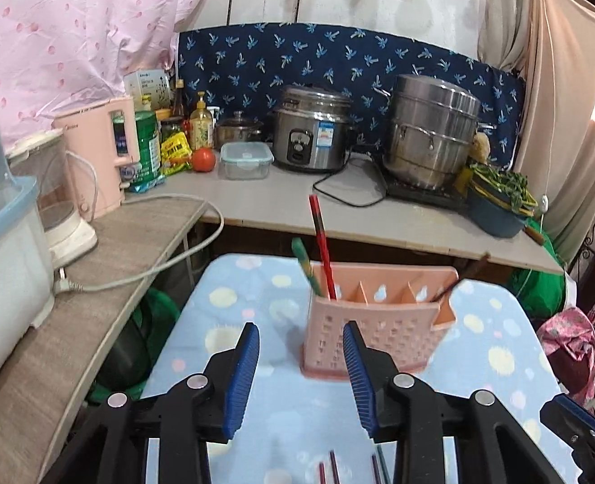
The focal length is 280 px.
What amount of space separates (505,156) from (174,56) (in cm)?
140.0

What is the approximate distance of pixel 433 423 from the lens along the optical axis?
5.4 centimetres

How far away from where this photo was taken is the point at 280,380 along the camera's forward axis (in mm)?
326

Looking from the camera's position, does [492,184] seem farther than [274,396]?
Yes

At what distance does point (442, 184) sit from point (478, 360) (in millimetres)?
544

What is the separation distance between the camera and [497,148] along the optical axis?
2.789ft

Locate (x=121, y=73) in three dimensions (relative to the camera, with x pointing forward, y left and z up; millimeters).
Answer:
(669, 593, 579)

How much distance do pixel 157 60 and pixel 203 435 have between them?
46.27 inches

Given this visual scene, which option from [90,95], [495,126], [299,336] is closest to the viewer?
[299,336]

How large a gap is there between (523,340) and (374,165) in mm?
811

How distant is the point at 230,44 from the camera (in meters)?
0.853

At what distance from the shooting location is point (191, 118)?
33.48 inches

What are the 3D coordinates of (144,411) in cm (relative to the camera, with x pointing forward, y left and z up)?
(6.3, 4.7, -5.0)

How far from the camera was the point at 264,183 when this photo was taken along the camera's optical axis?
756 millimetres

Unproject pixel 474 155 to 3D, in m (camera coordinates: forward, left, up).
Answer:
(0.770, -0.596, 0.301)

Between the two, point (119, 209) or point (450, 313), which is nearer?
point (450, 313)

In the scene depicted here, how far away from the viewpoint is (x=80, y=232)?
397 millimetres

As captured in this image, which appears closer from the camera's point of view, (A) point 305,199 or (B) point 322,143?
(A) point 305,199

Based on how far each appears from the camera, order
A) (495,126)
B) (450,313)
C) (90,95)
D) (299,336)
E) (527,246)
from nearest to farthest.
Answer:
(450,313) → (299,336) → (90,95) → (527,246) → (495,126)

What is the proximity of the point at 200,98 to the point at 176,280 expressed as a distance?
0.612 m

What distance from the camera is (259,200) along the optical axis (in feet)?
2.168

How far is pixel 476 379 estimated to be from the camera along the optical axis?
0.319 meters

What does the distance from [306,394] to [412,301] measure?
0.178m
